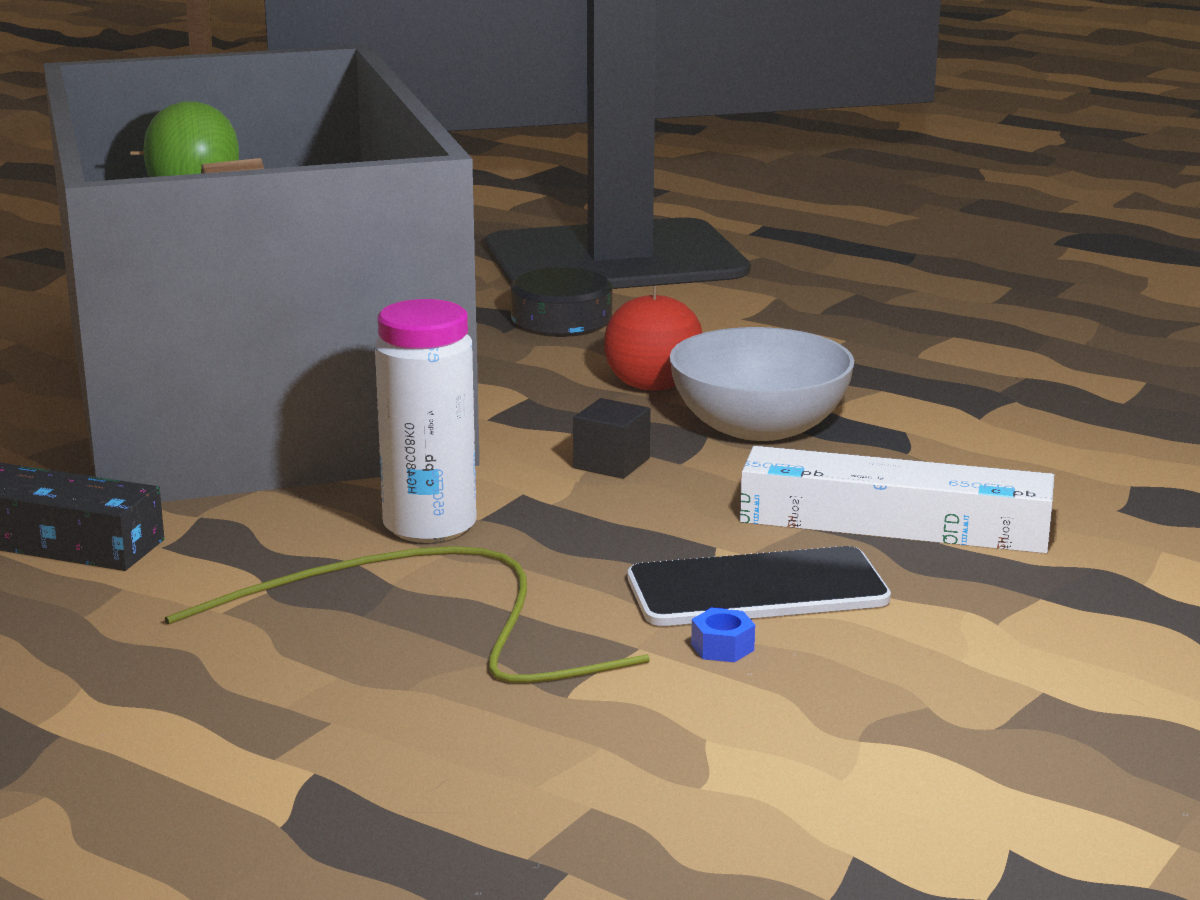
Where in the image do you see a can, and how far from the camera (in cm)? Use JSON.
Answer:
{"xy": [561, 302], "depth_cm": 162.7}

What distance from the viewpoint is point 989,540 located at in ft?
4.184

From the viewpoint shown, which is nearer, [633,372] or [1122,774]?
[1122,774]

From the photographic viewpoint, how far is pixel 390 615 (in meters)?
1.192

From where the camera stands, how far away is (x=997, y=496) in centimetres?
126.3

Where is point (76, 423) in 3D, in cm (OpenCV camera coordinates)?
(-38.5, -2.0, 146.9)

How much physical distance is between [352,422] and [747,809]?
0.476 m

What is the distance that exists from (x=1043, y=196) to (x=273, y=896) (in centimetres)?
133.7

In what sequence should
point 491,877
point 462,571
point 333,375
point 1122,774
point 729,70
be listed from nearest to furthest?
point 491,877, point 1122,774, point 462,571, point 333,375, point 729,70

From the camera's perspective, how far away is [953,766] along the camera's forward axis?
1039mm

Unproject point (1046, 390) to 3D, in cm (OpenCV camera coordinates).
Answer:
(34.3, -4.6, 153.3)

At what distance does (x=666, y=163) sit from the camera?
7.048 feet

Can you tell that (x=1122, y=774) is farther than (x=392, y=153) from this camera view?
No

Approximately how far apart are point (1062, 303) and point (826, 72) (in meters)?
0.304

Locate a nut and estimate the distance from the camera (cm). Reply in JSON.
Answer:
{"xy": [723, 634], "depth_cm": 113.5}

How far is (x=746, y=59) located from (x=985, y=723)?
0.871 m

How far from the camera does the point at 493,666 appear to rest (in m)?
1.126

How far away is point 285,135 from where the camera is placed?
1644 millimetres

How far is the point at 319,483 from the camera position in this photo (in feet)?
4.491
